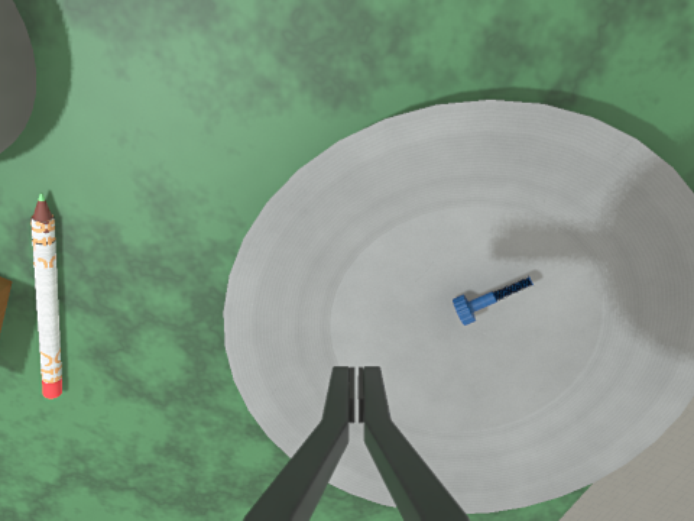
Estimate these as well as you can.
Q1. Is the surface at [237, 429] or the bolt near [486, 300] the nearer one?
A1. bolt near [486, 300]

Q2. Is the plate near [474, 233] or the surface at [515, 417] the nearer one?
A2. plate near [474, 233]

Q3. Is the pen near [46, 298] or the surface at [424, 75] the nearer one?
A3. surface at [424, 75]

Q4. Find the distance between the bolt near [486, 300] and the surface at [25, 253]. I need it in cm.
A4. 22.8

Q5. If I'm looking through this camera, how far away is the surface at [25, 253], in cm?
A5. 28.5

Q6. Which of the two, the surface at [516, 348] or the surface at [440, 181], is further from the camera?
A6. surface at [516, 348]

